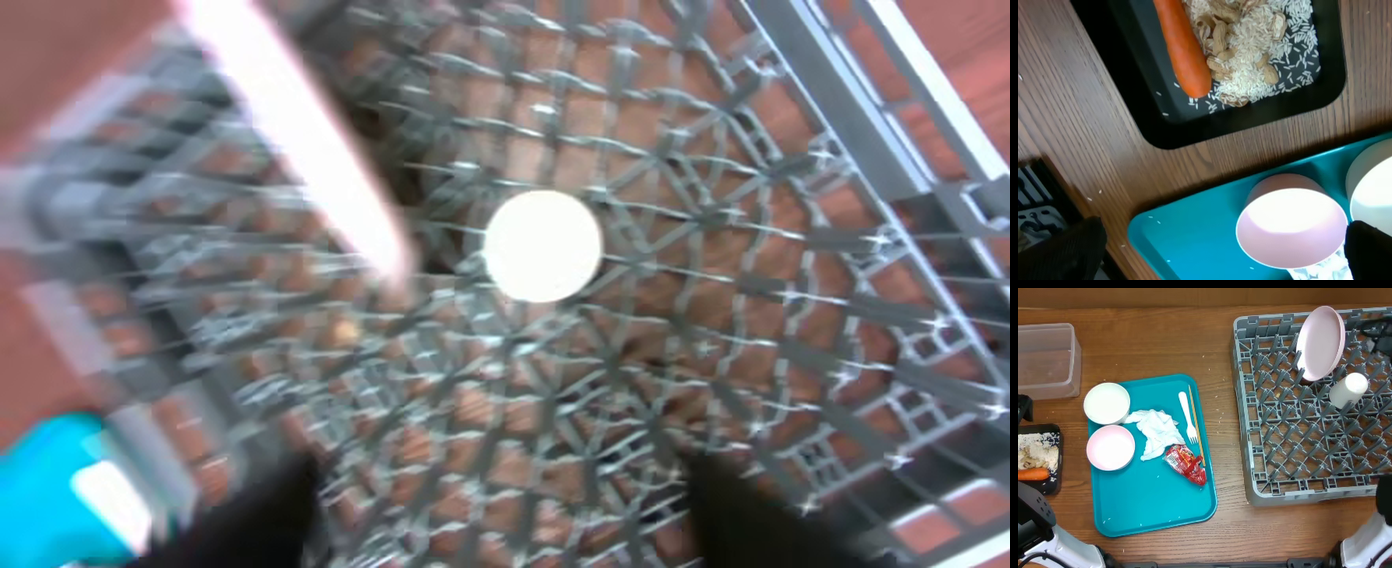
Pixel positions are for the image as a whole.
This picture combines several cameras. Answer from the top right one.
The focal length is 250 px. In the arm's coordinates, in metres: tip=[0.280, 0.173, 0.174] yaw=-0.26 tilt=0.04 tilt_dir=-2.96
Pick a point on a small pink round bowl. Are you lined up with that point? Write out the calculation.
Small pink round bowl: pixel (1291, 225)
Spot straight below the gripper: (1231, 94)
Offset right in the image ≈ 0.081 m
Offset up in the image ≈ -0.171 m
Image right, in the arm's axes = (cos(yaw), sin(yaw)) = (cos(-0.26), sin(-0.26)) = (0.966, -0.257)
Image up, in the arm's axes = (-sin(yaw), cos(yaw)) = (0.257, 0.966)
Move = offset right × image right + offset up × image up = 0.081 × (0.966, -0.257) + (-0.171) × (0.257, 0.966) = (0.034, -0.186) m
New position = tip + move = (0.280, 0.173) + (0.034, -0.186) = (0.314, -0.013) m
Distance to move = √(0.034² + (-0.186)²) = 0.189 m
Lined up (within 0.02 m)? 0.189 ≥ 0.02, so no
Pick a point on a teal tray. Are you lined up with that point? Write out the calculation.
Teal tray: pixel (1179, 241)
Spot straight below the gripper: (1231, 94)
Offset right in the image ≈ -0.070 m
Offset up in the image ≈ -0.217 m
Image right, in the arm's axes = (cos(yaw), sin(yaw)) = (cos(-0.26), sin(-0.26)) = (0.966, -0.257)
Image up, in the arm's axes = (-sin(yaw), cos(yaw)) = (0.257, 0.966)
Move = offset right × image right + offset up × image up = -0.070 × (0.966, -0.257) + (-0.217) × (0.257, 0.966) = (-0.123, -0.192) m
New position = tip + move = (0.280, 0.173) + (-0.123, -0.192) = (0.157, -0.019) m
Distance to move = √((-0.123)² + (-0.192)²) = 0.228 m
Lined up (within 0.02 m)? 0.228 ≥ 0.02, so no
